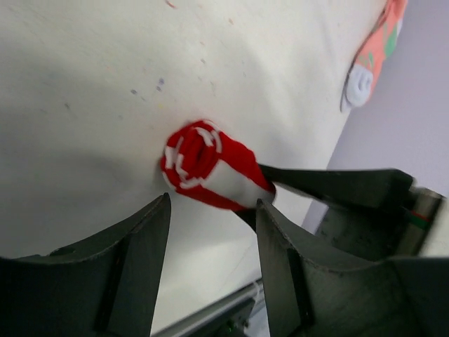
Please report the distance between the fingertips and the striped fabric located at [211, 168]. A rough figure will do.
Estimated at 2 centimetres.

